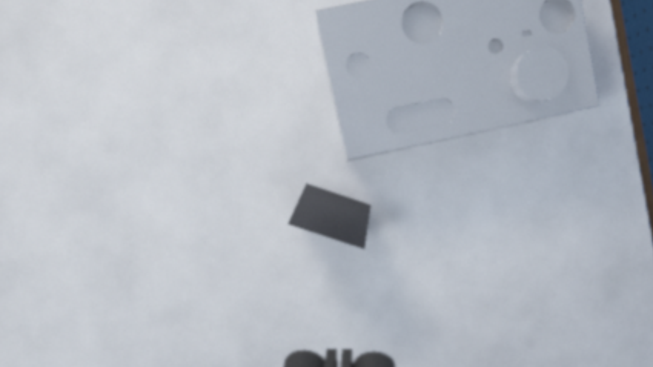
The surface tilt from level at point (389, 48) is 0°.
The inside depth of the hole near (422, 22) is 1 centimeter.
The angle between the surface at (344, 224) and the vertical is 20°.
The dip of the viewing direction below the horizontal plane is 89°.
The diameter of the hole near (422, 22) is 3 centimeters.
